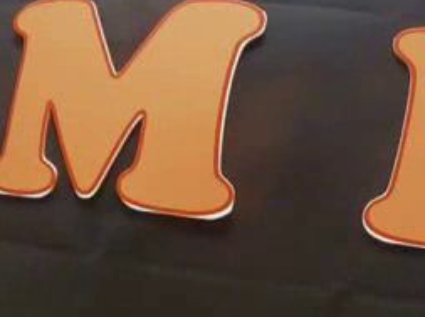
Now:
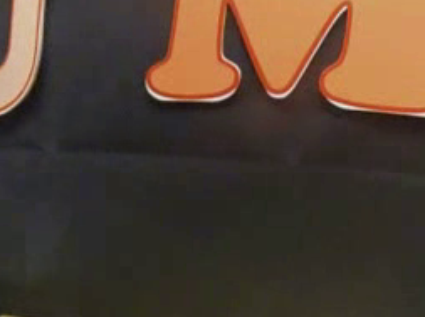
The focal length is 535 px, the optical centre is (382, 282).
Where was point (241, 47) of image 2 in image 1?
[57, 149]
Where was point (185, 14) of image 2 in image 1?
[18, 114]
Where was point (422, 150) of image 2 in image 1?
[206, 247]
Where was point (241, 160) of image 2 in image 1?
[57, 250]
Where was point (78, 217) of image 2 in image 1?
out of view
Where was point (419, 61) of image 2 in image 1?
[199, 167]
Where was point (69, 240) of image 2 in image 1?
out of view
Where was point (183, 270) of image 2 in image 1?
out of view
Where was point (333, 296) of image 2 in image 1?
out of view
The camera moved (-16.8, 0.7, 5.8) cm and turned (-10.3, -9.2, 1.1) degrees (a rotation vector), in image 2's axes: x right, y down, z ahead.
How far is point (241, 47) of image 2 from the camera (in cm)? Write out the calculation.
Same point in image 1: (57, 149)
Lens distortion: too large to triangulate
Depth ≈ 55.1 cm
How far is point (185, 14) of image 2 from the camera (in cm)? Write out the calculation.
Same point in image 1: (18, 114)
Lens distortion: too large to triangulate
Depth ≈ 53.6 cm
